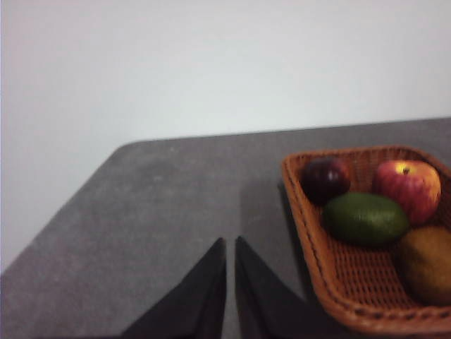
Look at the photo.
**Pretend the robot grabs the brownish-yellow fruit at 423,252 and brings it to the dark purple round fruit at 325,176. Does the gripper carry it left or right in the frame?**
Left.

**The red-yellow apple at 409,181 is where the dark purple round fruit at 325,176 has to end up. Which way does it move, left or right?**
Right.

**Is the width of the green avocado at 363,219 shorter than 4.9 in? Reply YES or NO.**
YES.

**To head to the dark purple round fruit at 325,176, should the brownish-yellow fruit at 423,252 move down or up in the image?**
Up.

**In the frame, which way do you look from the red-yellow apple to find the brown wicker basket at 357,286: down or up?**
Down.

**The brown wicker basket at 357,286 stays where it is. Does the green avocado need to move up or down in the image to get there?**
Down.

**hey, quick one: if someone slid the dark purple round fruit at 325,176 over to the brownish-yellow fruit at 423,252, would it be getting closer to the camera or farther from it?**
Closer.

